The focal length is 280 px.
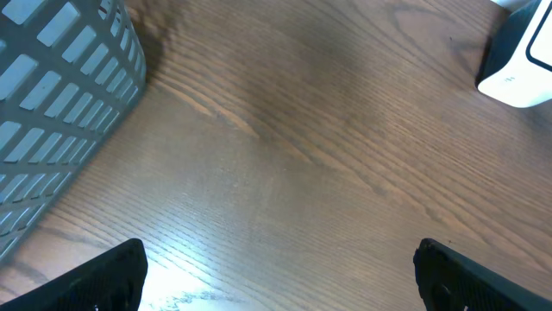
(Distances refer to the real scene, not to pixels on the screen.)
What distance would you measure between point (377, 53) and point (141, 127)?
0.323 metres

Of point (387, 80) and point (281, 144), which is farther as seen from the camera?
point (387, 80)

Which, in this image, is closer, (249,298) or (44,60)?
(44,60)

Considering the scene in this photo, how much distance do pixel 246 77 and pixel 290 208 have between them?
17.4 cm

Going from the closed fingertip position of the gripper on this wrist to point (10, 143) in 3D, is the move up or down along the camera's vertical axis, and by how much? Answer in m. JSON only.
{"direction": "up", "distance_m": 0.041}

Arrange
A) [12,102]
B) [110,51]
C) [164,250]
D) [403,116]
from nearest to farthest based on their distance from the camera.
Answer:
1. [12,102]
2. [110,51]
3. [164,250]
4. [403,116]

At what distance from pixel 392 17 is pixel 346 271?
354 millimetres

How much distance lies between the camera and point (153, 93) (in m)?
0.338

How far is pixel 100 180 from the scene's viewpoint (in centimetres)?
31.8

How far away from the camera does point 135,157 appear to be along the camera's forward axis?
12.84 inches

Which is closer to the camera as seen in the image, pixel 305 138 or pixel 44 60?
pixel 44 60

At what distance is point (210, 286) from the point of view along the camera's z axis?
1.060 feet

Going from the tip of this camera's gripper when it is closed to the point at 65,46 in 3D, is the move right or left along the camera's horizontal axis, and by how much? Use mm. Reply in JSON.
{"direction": "left", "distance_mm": 122}

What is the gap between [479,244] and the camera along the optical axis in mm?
379

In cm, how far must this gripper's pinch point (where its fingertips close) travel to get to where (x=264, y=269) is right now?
26.0

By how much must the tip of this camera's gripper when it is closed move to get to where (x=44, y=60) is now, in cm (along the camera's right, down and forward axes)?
(-12.8, -8.6, 5.7)

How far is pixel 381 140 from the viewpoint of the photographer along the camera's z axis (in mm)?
375

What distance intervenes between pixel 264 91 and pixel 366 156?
15.8 centimetres

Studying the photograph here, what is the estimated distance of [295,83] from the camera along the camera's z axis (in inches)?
14.40

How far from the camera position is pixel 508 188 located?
1.296ft

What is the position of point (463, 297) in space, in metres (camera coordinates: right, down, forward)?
(0.046, 0.035, 0.068)

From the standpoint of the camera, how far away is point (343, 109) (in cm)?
37.1

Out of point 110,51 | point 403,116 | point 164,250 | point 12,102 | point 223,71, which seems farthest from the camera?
point 403,116

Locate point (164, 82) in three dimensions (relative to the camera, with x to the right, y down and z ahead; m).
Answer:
(-0.139, -0.090, 0.341)

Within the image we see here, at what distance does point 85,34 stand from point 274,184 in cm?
23.7

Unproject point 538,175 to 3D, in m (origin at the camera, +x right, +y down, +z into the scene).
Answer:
(0.380, 0.028, 0.405)
